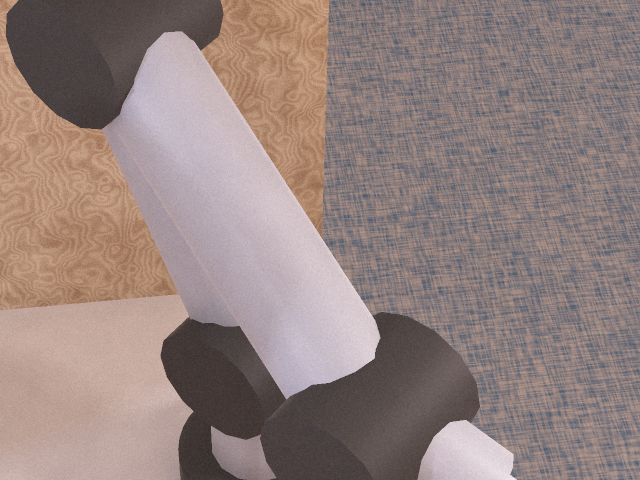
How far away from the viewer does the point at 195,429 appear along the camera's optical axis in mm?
1030

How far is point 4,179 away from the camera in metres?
1.05

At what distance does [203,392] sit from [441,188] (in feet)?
4.84

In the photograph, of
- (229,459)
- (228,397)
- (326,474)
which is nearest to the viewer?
(326,474)

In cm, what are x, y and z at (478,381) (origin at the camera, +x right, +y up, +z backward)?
(21.4, -19.1, -212.4)

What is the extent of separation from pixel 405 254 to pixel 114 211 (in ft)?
4.02

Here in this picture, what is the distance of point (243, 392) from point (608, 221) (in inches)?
59.49

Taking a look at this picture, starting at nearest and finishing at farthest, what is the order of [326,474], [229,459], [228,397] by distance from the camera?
[326,474] < [228,397] < [229,459]

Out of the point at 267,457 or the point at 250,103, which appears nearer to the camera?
the point at 267,457

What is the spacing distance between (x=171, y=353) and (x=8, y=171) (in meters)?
0.20

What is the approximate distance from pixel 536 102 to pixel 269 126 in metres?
1.52

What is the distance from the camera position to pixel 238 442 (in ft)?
3.20

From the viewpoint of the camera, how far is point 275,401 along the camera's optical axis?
91.4cm

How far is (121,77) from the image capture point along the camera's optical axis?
0.80 m

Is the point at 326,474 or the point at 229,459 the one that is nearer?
the point at 326,474

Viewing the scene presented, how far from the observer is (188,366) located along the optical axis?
929 mm

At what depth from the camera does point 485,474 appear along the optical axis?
79.8 centimetres

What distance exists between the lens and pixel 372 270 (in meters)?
2.26

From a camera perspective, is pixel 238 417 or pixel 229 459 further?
pixel 229 459

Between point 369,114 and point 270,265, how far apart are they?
1.71 meters

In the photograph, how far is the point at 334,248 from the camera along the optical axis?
2289 mm

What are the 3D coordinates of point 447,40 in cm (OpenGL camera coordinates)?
(21.2, 33.2, -262.2)

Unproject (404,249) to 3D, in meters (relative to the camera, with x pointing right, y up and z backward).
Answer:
(0.123, -0.014, -2.290)
